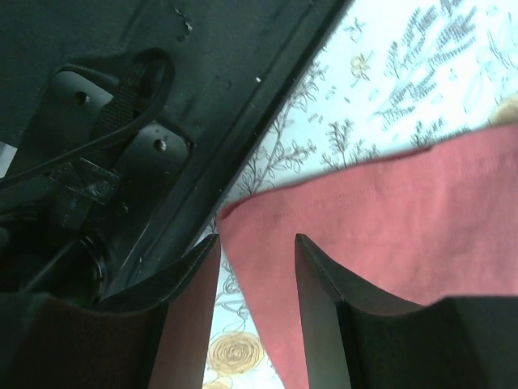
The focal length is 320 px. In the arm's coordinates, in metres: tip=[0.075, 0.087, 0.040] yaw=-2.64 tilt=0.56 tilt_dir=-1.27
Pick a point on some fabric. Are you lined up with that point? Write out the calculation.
Fabric: at (422, 223)
Going straight down, the gripper lands at: (249, 212)
Gap right in the image ≈ 0.107 m
Gap up in the image ≈ -0.011 m
Image right, in the arm's axes = (cos(yaw), sin(yaw)) = (cos(-2.64), sin(-2.64)) = (-0.877, -0.481)
Image up, in the arm's axes = (-sin(yaw), cos(yaw)) = (0.481, -0.877)
Move = gap right × image right + gap up × image up = 0.107 × (-0.877, -0.481) + (-0.011) × (0.481, -0.877) = (-0.099, -0.042) m
Target = tip + move = (0.075, 0.087) + (-0.099, -0.042) = (-0.024, 0.045) m
Length of the move = √((-0.099)² + (-0.042)²) = 0.108 m
Lined up (within 0.02 m)? 0.108 ≥ 0.02, so no
